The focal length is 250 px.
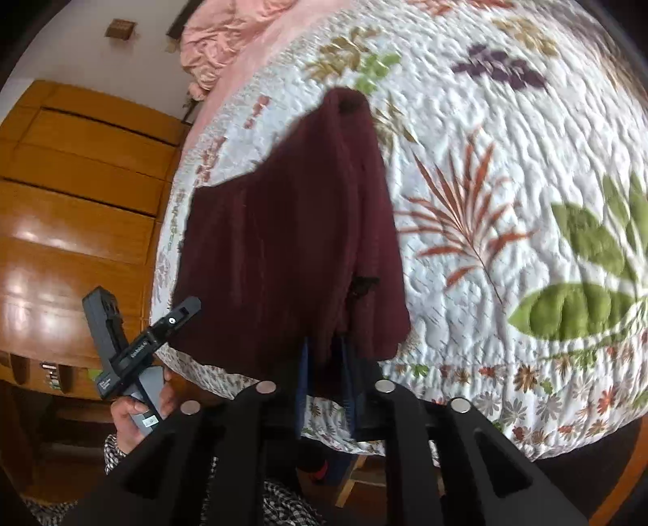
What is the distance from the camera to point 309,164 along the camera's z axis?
14.6 cm

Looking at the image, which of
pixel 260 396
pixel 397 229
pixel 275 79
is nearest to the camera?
pixel 260 396

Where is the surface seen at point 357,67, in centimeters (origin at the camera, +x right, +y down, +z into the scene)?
(4.2, -25.3, 22.0)

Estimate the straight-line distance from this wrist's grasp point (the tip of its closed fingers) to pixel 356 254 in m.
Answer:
0.050

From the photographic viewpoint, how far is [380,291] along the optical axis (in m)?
0.136

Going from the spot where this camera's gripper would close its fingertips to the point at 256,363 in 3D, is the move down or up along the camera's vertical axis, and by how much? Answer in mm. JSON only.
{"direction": "down", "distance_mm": 37}

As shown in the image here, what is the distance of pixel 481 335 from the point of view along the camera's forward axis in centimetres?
11.4

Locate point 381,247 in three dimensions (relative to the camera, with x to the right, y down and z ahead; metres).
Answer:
(0.033, -0.016, 0.140)

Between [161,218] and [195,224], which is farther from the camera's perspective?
[161,218]

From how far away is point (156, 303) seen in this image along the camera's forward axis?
2.086 ft

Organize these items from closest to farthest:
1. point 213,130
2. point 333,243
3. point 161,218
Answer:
point 333,243 < point 213,130 < point 161,218

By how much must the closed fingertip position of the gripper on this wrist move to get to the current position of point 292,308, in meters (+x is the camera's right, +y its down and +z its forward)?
(-0.022, -0.015, 0.032)

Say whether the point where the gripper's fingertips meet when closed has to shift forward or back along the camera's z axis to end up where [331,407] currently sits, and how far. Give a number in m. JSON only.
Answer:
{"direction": "forward", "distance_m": 0.039}

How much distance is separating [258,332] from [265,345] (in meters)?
0.011

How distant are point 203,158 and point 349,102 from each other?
55.6cm

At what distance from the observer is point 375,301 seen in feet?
0.440

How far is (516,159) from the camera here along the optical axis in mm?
110

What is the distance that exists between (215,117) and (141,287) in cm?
148.0

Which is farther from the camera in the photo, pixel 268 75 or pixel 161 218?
pixel 161 218

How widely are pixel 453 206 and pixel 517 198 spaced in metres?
0.044

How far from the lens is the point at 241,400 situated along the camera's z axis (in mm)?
69

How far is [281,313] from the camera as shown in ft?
0.556

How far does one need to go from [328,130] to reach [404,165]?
0.070 meters

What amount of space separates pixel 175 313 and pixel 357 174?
21.8cm

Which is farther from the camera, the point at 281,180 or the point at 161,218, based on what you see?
the point at 161,218

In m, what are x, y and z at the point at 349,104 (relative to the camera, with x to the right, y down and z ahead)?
(0.017, -0.113, 0.135)

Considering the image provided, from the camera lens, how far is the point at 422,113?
0.525ft
